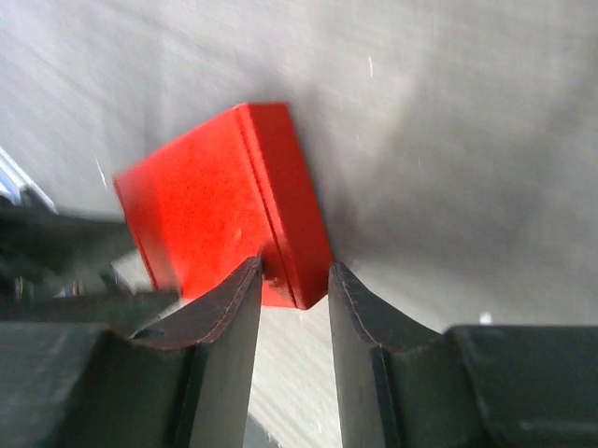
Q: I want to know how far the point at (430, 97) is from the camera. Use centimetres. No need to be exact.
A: 11 centimetres.
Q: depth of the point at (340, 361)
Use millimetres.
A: 108 millimetres.
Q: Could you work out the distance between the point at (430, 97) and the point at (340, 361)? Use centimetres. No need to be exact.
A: 8 centimetres.
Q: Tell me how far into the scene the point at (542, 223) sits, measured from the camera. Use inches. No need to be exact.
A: 4 inches.
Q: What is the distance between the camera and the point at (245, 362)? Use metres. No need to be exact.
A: 0.11 metres.
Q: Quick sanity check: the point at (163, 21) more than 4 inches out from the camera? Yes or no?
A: Yes.
